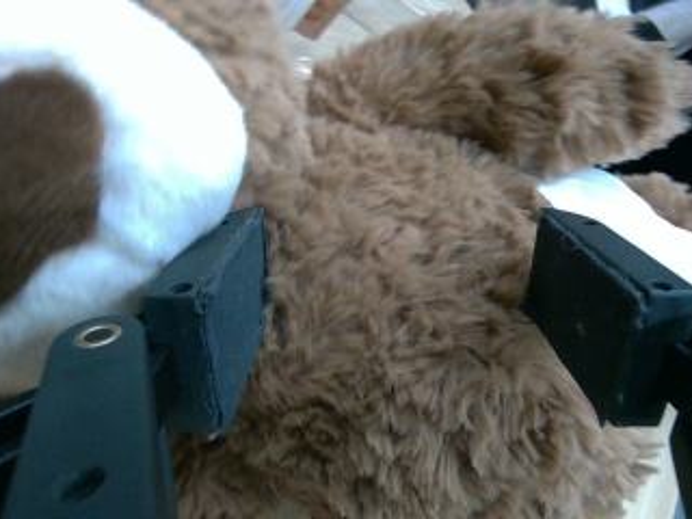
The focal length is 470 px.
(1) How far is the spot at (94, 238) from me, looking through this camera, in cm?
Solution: 9.5
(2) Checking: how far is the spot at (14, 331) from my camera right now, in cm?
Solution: 8.9
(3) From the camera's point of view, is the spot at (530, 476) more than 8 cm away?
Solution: yes
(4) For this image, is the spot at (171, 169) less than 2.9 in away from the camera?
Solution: no
